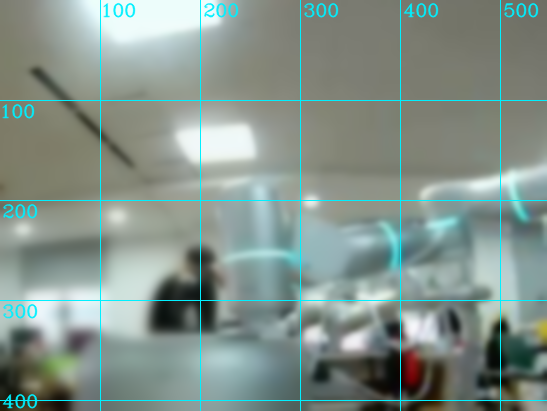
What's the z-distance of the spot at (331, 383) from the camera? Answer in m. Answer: 1.9 metres
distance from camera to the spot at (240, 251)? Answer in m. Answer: 0.6 metres
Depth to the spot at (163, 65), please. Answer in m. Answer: 2.4 metres
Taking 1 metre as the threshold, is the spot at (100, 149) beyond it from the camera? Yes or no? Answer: yes
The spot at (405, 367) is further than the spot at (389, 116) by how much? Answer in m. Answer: 1.1 metres
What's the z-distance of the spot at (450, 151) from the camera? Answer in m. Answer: 3.8 metres
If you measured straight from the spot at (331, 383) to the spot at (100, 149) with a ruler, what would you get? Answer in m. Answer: 2.7 metres
